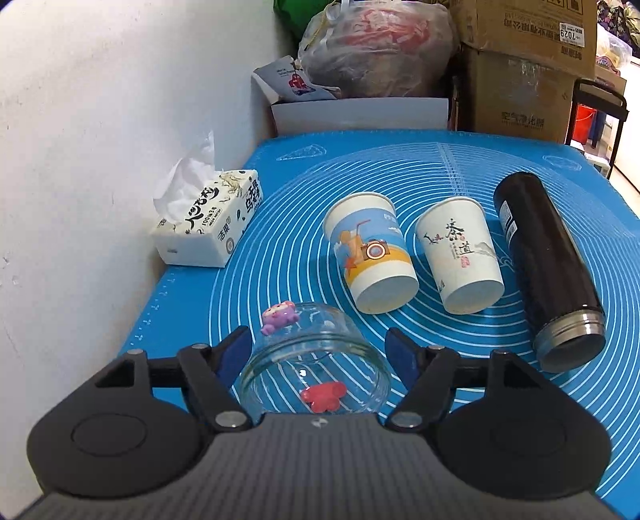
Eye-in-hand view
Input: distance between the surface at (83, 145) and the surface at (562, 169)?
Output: Looks like 66.5 centimeters.
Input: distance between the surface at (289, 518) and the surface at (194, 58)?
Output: Looks like 48.8 centimeters.
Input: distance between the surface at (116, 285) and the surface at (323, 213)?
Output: Looks like 25.0 centimeters.
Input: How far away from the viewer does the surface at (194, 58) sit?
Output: I'd estimate 33.3 centimeters.
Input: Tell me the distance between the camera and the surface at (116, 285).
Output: About 26.0 centimeters.
